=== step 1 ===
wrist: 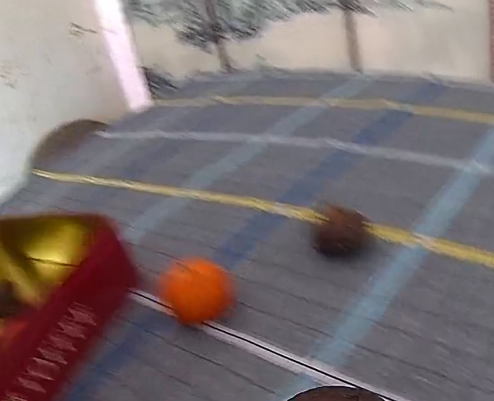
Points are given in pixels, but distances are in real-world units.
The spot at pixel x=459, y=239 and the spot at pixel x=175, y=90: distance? My estimate is 24.3 in.
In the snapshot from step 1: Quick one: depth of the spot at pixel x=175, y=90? Roughly 30.5 in from the viewpoint.
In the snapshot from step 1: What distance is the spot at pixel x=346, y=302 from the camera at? Looks like 9.1 in.
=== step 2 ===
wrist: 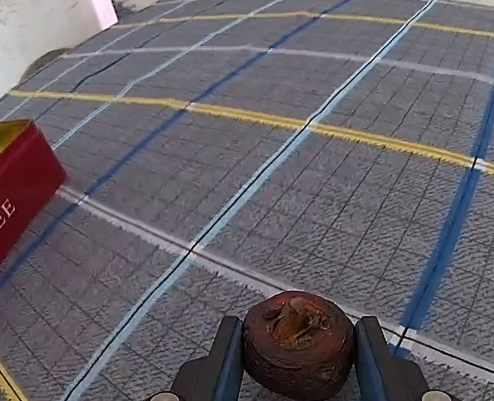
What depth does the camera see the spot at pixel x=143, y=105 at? 12.7 in, roughly.
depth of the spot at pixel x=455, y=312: About 5.0 in from the camera.
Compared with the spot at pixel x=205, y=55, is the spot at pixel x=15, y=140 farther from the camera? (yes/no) No
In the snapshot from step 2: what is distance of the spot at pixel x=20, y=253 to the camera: 8.6 in from the camera.
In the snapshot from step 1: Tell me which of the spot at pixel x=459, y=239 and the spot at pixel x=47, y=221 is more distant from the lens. The spot at pixel x=47, y=221 sits farther back.
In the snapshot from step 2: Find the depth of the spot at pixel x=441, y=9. I'd estimate 14.9 in.
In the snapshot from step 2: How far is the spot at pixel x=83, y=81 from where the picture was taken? Approximately 16.9 in.
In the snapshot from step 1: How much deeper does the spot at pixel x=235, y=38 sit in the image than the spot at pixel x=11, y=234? The spot at pixel x=235, y=38 is 42.9 in farther back.
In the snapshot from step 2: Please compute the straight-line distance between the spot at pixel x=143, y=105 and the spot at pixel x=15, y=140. I'd say 4.9 in.
